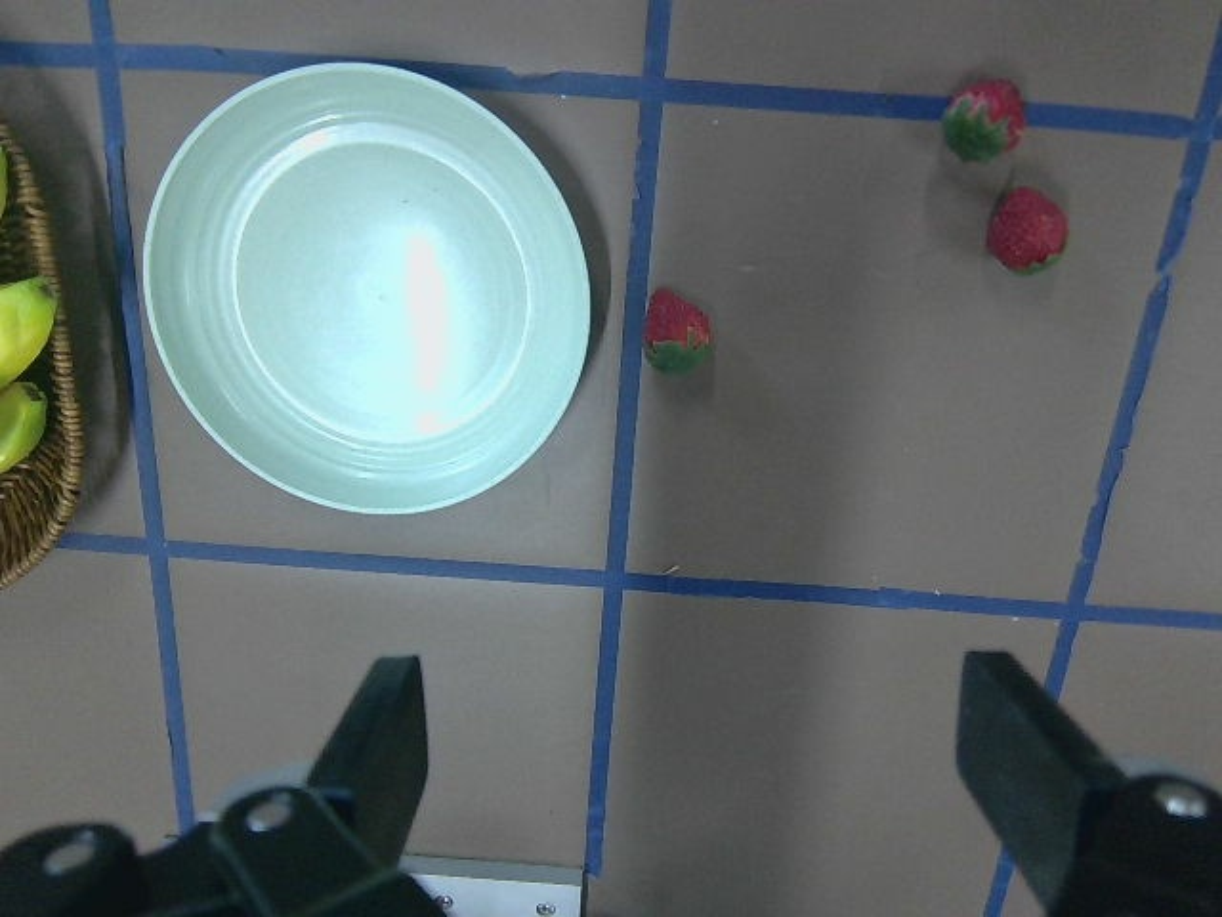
Query: Determine the physical width of the plate at <367, 285>.
Result: 19.6 centimeters
